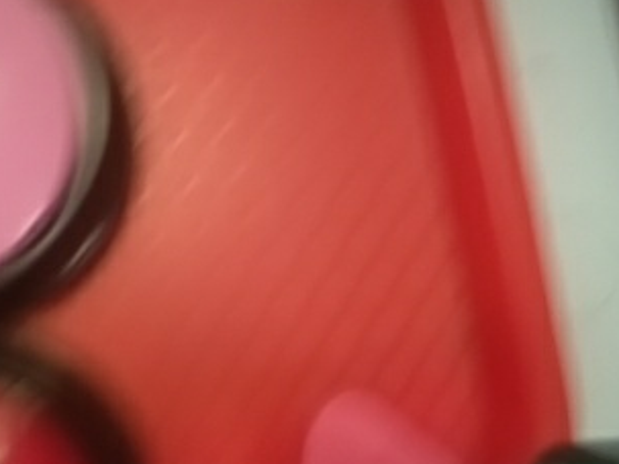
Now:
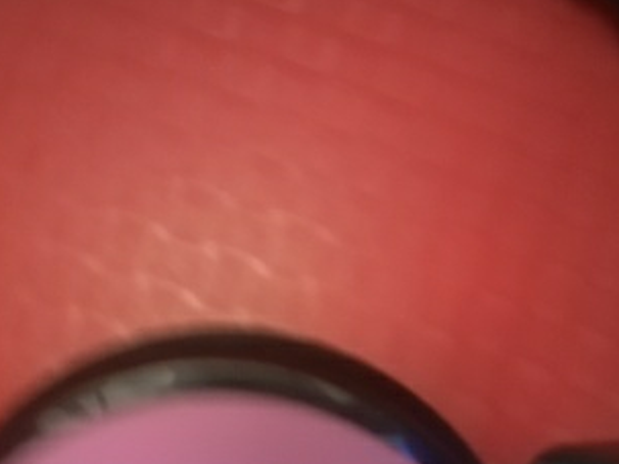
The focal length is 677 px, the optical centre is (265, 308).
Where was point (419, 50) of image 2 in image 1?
out of view
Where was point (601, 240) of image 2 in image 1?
[289, 7]
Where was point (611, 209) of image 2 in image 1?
out of view
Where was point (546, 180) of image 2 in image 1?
out of view
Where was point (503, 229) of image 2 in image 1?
out of view
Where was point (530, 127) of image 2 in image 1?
out of view
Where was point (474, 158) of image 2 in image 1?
out of view
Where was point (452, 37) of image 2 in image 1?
out of view
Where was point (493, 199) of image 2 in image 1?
out of view
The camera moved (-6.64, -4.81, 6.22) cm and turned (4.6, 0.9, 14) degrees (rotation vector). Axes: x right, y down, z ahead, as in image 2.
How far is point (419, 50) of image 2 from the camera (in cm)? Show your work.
In image 1: out of view, so can't triangulate
Estimated depth ≈ 10.8 cm
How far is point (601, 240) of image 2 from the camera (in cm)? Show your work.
In image 1: (289, 7)
Lens distortion: too large to triangulate
Estimated depth ≈ 10.6 cm
